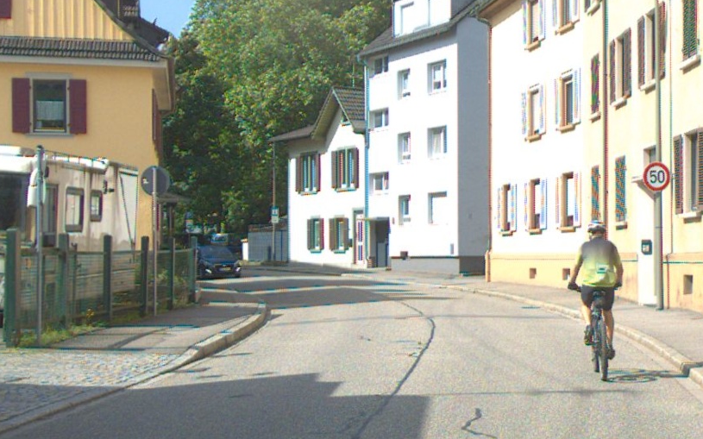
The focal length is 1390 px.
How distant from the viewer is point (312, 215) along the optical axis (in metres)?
75.2

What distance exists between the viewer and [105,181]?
101ft

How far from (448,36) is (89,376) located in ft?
147

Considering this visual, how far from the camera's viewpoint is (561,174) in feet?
136

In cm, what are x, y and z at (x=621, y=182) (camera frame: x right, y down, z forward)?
(658, -88, 3357)

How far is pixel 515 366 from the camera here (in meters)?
17.9

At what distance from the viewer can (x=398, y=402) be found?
13839 mm

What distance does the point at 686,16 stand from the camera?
27.3 m

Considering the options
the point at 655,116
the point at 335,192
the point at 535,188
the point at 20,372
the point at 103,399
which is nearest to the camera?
the point at 103,399

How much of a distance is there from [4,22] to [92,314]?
13.3 meters

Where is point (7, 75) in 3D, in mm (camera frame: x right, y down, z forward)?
(-8516, -3421, 36435)

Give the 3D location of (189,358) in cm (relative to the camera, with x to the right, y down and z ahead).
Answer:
(-240, 198, 2129)

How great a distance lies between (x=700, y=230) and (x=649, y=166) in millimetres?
2708

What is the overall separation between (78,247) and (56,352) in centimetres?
372

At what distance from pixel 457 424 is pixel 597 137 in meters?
26.3

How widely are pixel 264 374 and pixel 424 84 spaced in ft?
152

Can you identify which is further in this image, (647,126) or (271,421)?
(647,126)

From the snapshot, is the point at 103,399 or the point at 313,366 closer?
the point at 103,399

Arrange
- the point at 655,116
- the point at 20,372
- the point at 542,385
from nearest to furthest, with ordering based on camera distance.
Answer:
the point at 542,385
the point at 20,372
the point at 655,116

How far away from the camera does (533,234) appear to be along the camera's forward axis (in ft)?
145

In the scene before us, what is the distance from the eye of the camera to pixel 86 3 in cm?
3672

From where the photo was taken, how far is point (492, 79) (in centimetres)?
4987

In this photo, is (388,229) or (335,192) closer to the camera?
(388,229)
